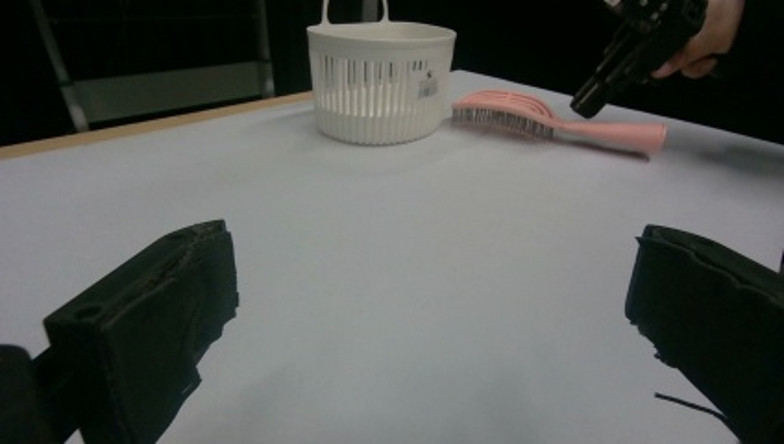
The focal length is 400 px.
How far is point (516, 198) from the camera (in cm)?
33.2
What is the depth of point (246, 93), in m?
1.881
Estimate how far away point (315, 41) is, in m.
0.374
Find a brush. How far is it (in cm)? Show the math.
Location: (546, 121)
Edges: (460, 101), (662, 145)
Span in the image = √((662 − 460)² + (145 − 101)²) = 207 px
Physical span ≈ 21.7 cm
Depth = focal length × physical span ÷ span in the image = 400 × 21.7 ÷ 207 = 41.9 cm
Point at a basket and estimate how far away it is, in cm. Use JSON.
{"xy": [381, 78], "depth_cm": 37.0}
